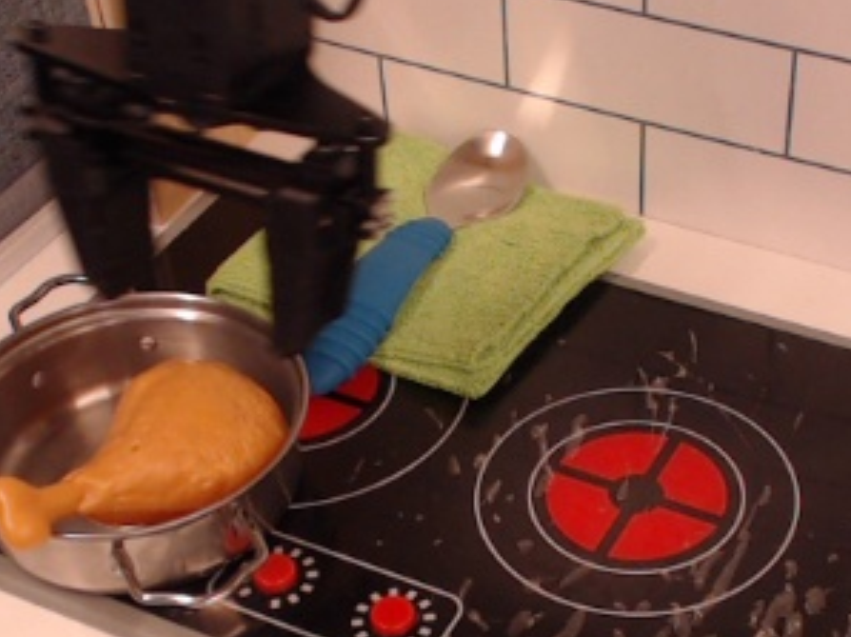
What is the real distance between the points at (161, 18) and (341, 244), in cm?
6.8
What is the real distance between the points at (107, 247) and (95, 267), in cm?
0.6
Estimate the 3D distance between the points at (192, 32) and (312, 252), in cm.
5.8
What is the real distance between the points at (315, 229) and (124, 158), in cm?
6.0
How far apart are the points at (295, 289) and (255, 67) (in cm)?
5.4
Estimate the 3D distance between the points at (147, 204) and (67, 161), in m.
0.035
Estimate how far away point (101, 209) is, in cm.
45.0
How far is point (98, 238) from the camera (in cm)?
45.3
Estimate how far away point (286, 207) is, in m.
0.419
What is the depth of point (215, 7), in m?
0.399
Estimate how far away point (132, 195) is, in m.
0.462
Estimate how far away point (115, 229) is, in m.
0.459
